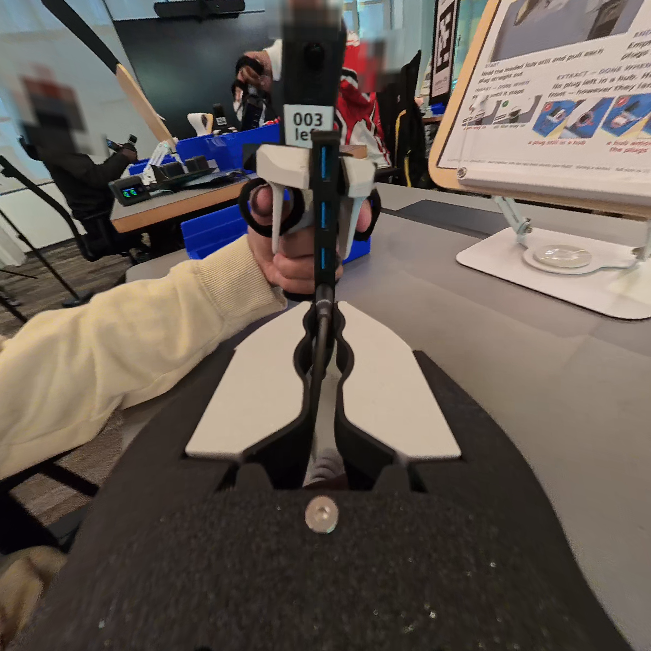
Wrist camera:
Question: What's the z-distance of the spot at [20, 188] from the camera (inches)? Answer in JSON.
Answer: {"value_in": 139.3}

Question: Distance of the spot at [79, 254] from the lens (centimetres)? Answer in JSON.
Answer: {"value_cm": 349.3}

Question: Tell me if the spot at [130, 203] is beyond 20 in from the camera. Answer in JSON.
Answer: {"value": true}

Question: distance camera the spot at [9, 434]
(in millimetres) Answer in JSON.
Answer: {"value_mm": 244}

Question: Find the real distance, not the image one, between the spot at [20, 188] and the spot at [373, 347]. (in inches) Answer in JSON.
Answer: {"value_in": 218.6}

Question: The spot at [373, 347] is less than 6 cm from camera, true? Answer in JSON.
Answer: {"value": false}

